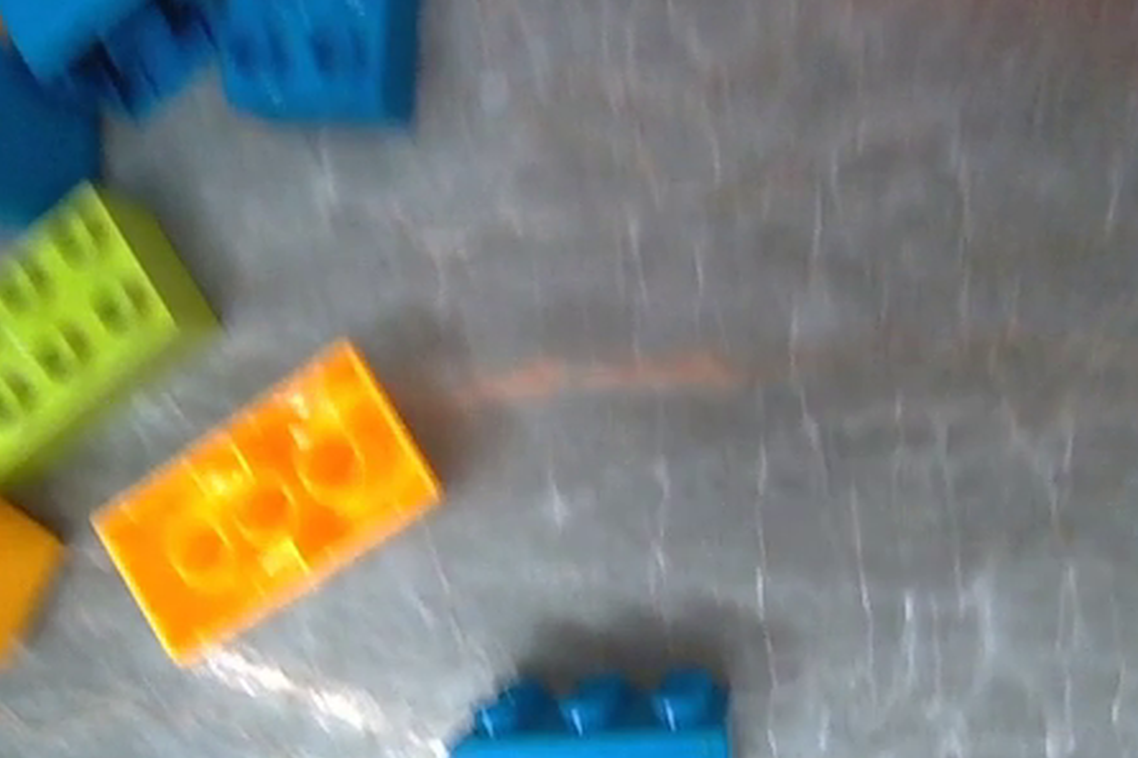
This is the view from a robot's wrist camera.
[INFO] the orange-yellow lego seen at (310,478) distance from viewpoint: 18.5 cm.
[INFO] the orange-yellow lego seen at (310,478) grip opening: 3.4 cm.
